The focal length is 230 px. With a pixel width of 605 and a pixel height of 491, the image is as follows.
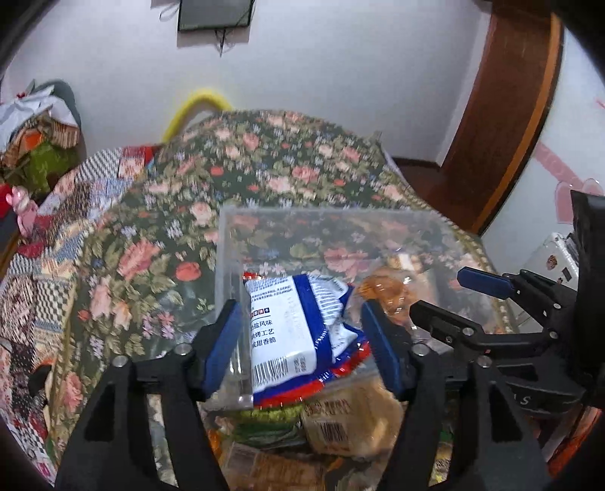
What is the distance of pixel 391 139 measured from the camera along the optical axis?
1717 millimetres

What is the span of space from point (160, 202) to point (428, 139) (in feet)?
7.30

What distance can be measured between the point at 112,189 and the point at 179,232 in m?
0.65

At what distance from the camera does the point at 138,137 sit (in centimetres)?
108.7

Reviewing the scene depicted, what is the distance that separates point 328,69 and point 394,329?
5.158ft

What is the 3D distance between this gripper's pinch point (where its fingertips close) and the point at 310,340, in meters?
0.02

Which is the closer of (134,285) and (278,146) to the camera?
(134,285)

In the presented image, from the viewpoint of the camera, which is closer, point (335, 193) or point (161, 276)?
point (161, 276)

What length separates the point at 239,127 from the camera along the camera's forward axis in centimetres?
51.7

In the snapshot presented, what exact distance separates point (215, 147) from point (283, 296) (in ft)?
1.40

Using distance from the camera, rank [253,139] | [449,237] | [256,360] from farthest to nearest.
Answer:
[253,139] > [449,237] > [256,360]

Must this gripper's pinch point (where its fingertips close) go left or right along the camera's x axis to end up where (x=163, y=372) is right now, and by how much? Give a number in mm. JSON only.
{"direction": "left", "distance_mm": 47}

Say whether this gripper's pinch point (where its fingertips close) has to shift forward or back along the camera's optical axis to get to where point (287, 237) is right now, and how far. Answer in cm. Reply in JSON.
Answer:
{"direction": "forward", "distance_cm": 10.3}

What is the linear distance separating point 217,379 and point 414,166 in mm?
2358

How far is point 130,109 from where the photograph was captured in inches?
36.64

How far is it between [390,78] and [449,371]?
1828 mm

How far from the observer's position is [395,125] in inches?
63.62

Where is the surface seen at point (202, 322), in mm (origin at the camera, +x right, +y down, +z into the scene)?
(-97, 75, 199)

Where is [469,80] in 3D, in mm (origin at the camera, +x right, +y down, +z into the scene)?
(1477, -1458, 1269)

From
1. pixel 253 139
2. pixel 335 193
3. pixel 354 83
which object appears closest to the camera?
pixel 335 193

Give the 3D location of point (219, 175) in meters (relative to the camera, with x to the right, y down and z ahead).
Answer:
(-0.164, -0.133, 0.418)

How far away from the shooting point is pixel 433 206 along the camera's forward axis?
5.160 feet

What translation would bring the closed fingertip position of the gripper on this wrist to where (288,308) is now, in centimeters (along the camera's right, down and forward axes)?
(-0.9, 0.5, 1.0)

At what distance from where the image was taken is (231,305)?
0.11 meters

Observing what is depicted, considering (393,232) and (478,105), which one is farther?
(478,105)

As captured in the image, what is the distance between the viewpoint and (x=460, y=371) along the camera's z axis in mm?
61

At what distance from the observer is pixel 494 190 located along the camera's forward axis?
1.39m
